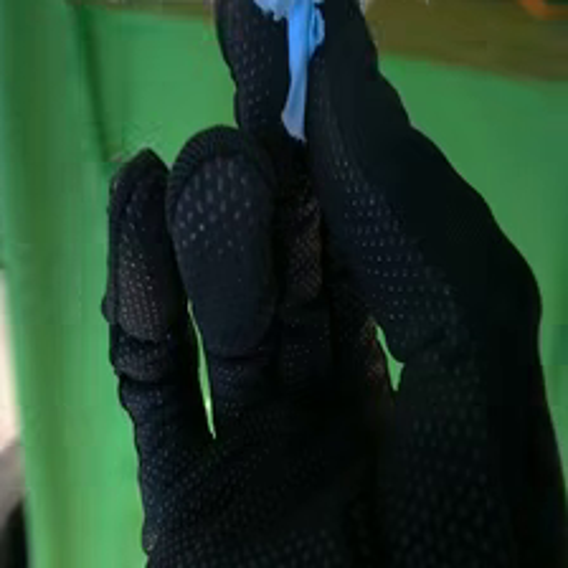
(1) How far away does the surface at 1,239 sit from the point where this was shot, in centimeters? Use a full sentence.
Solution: From the viewpoint of this photo, the surface at 1,239 is 64.6 cm away.
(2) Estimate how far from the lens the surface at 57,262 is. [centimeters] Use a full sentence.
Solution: The range from the camera to the surface at 57,262 is 67.2 cm.
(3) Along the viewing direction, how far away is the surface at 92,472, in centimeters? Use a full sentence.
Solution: The estimated depth of the surface at 92,472 from the camera is 73.2 cm.
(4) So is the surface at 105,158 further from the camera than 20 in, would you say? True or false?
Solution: true
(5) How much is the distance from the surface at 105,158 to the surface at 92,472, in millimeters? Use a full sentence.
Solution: The distance separating the surface at 105,158 and the surface at 92,472 is roughly 451 mm.
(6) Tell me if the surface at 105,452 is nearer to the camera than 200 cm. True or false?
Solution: true
